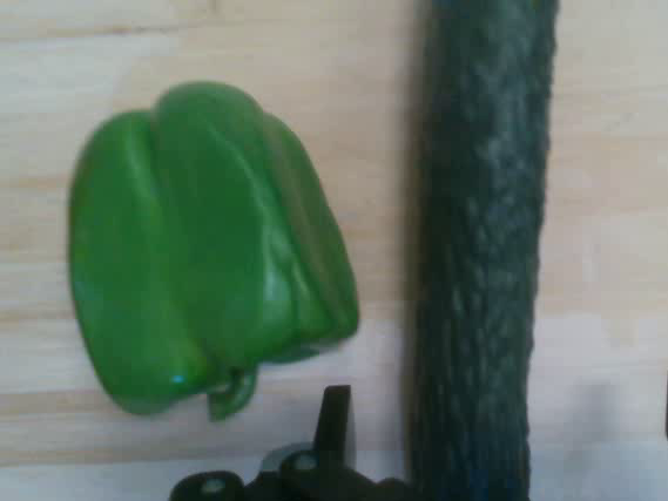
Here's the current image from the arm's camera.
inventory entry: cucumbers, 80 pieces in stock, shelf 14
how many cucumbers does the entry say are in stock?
the entry says there are 80 pieces in stock.
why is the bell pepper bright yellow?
it's not yellow, it's green
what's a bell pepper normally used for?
it's eaten as food, either raw or cooked.
what depth is the cucumber near 483,234 at
20 cm
need width of the bell pepper near 201,246
8 cm
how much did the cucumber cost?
can't tell from the photo
